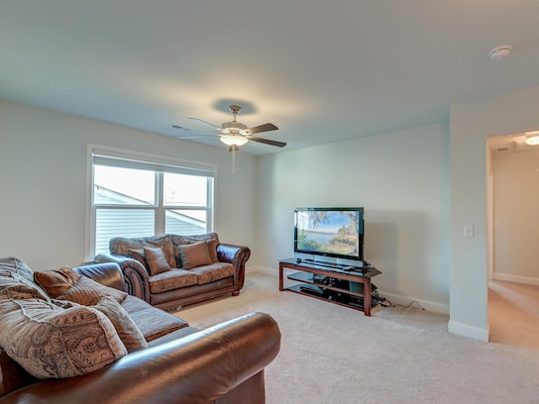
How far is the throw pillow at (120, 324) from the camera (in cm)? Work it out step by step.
Edge pixels: (101, 298), (140, 350)
Real span ≈ 30.2 cm
Apparent span = sqrt((140 - 101)^2 + (350 - 298)^2) = 65 px
Focal length ≈ 280 px
Depth = focal length * real span / apparent span = 280 * 30.2 / 65 = 130.1 cm
